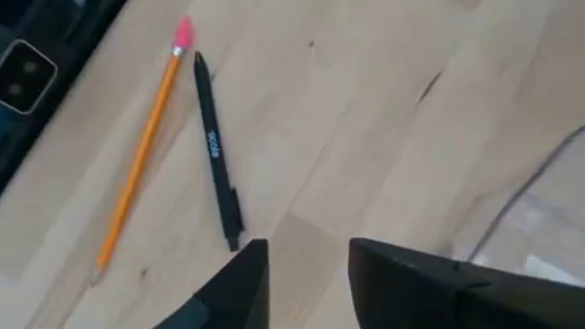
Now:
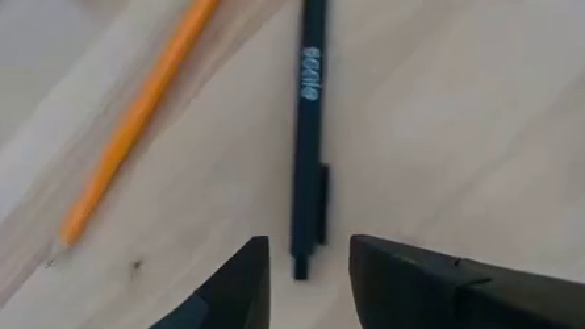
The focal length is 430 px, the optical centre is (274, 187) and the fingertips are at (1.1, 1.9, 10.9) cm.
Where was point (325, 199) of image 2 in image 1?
[238, 205]
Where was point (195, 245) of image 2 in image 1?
[174, 250]
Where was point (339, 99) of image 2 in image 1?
[232, 154]
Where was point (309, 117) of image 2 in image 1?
[218, 166]
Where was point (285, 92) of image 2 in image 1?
[203, 157]
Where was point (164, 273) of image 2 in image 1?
[159, 274]
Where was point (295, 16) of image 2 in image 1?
[199, 118]
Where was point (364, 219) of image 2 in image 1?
[259, 210]
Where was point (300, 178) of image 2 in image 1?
[221, 197]
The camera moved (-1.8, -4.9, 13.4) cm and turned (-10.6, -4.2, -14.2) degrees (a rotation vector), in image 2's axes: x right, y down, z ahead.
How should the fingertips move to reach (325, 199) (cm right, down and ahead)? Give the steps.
In image 1: (238, 205)
Lens distortion: small
With the camera's turn undone = (238, 205) rotated by (10.6, 4.2, 14.2) degrees = (276, 120)
Disparity in y = 120 - 199 = -79 px
Pixels from centre = 120 - 187 = -67 px
Depth = (focal length * move down - pixels from centre * move ahead) / disparity = (430 * (-4.9) - (-67) * 13.4) / (-79) = (-2107 - (-897.8)) / (-79) = -1209.2 / (-79) = 15.3 cm
Right of the camera = (x - centre x) * depth / focal length = (325 - 274) * 15.3 / 430 = 1.8 cm
Down from the camera = (y - centre y) * depth / focal length = (199 - 187) * 15.3 / 430 = 0.4 cm
Offset = (right, down, depth) - fingertips = (1.8, 0.4, 15.3) - (1.1, 1.9, 10.9) = (0.7, -1.5, 4.4) cm
Between the fingers? no
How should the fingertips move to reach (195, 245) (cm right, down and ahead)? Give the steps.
In image 1: (174, 250)
Lens distortion: small
With the camera's turn undone = (174, 250) rotated by (10.6, 4.2, 14.2) degrees = (205, 148)
Disparity in y = 148 - 245 = -97 px
Pixels from centre = 148 - 187 = -39 px
Depth = (focal length * move down - pixels from centre * move ahead) / disparity = (430 * (-4.9) - (-39) * 13.4) / (-97) = (-2107 - (-522.6)) / (-97) = -1584.4 / (-97) = 16.3 cm
Right of the camera = (x - centre x) * depth / focal length = (195 - 274) * 16.3 / 430 = -3.0 cm
Down from the camera = (y - centre y) * depth / focal length = (245 - 187) * 16.3 / 430 = 2.2 cm
Offset = (right, down, depth) - fingertips = (-3.0, 2.2, 16.3) - (1.1, 1.9, 10.9) = (-4.1, 0.3, 5.4) cm
Between the fingers? no
